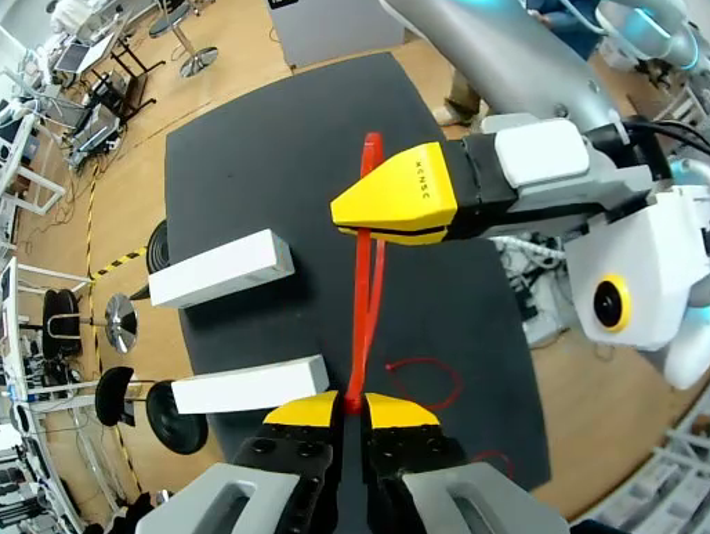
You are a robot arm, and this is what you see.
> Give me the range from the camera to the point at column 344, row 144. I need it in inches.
23.9
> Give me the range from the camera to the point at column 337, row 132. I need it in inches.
24.1
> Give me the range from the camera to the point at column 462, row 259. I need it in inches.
21.5
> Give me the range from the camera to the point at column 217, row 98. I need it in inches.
64.4
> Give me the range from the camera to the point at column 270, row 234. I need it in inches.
18.3
